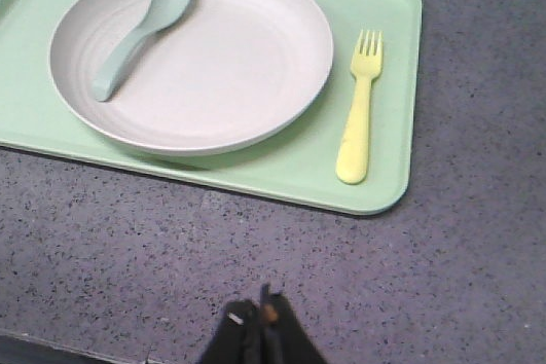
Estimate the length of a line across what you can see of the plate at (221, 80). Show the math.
Real size ≈ 21.6 cm
Opposite edges: (49, 60), (331, 60)
Size in the image = 331 − 49 = 282 px
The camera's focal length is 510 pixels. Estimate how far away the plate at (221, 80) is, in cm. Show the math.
Depth = focal length × real size / size in the image = 510 × 21.6 / 282 = 39.1 cm
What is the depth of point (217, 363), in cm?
8.5
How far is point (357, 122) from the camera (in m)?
0.382
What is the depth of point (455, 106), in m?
0.405
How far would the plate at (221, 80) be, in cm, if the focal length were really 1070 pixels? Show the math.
Depth = focal length × real size / size in the image = 1070 × 21.6 / 282 = 82.0 cm
